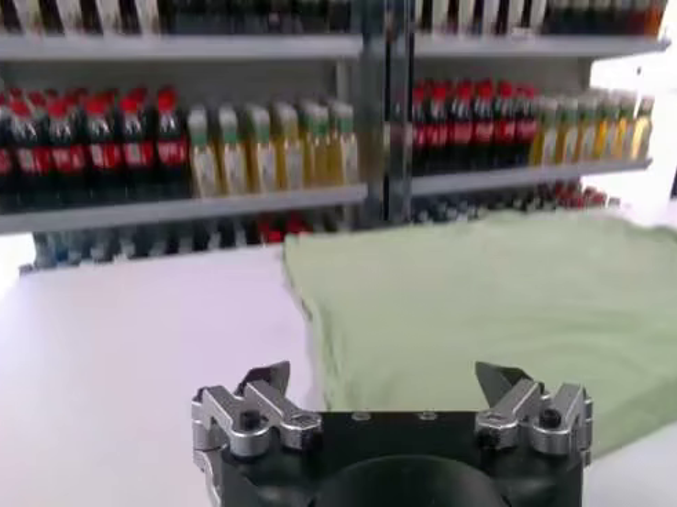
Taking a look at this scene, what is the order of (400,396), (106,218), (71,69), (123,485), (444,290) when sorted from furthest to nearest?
(71,69) → (106,218) → (444,290) → (400,396) → (123,485)

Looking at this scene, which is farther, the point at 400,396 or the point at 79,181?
the point at 79,181

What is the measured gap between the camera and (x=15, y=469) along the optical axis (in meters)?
0.29

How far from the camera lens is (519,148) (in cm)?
103.1

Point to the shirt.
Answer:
(537, 303)

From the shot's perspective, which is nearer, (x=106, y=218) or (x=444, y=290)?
(x=444, y=290)

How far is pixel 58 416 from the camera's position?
33.2cm

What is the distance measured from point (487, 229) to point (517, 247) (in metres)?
0.06

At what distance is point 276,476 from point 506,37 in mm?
1014

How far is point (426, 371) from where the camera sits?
0.35 metres

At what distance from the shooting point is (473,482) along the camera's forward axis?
0.445 feet

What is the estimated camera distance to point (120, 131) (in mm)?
827

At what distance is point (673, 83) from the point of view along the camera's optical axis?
1.98 m

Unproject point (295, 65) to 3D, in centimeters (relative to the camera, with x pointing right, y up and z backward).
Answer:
(-9.9, 44.2, -108.1)

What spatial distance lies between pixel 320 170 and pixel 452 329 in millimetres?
583

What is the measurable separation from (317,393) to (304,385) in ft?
0.05

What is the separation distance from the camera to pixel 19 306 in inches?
18.37

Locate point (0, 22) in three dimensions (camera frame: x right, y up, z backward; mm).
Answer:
(-562, 384, -785)
